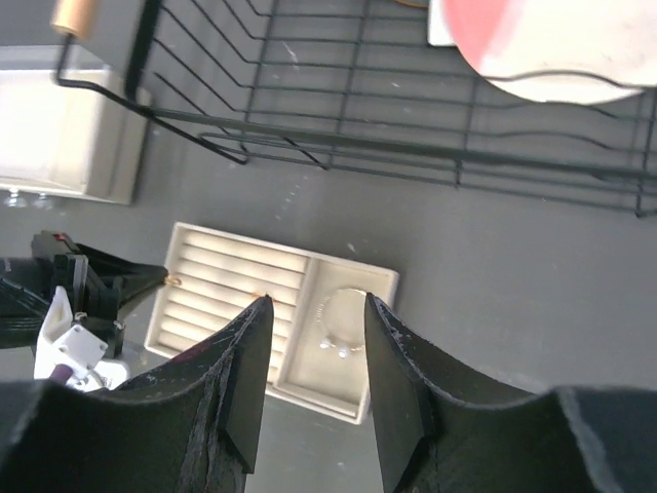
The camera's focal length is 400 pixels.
Between the spot at pixel (418, 90) and the spot at pixel (613, 191), the one more in the foreground is the spot at pixel (613, 191).
The z-distance from the camera to the spot at pixel (238, 155) is 43 centimetres.
The range from the camera to the spot at pixel (262, 29) is 44 centimetres.
The depth of the spot at pixel (311, 471) is 37 centimetres.
Along the camera's viewing axis, the spot at pixel (170, 23) is 48 centimetres out.
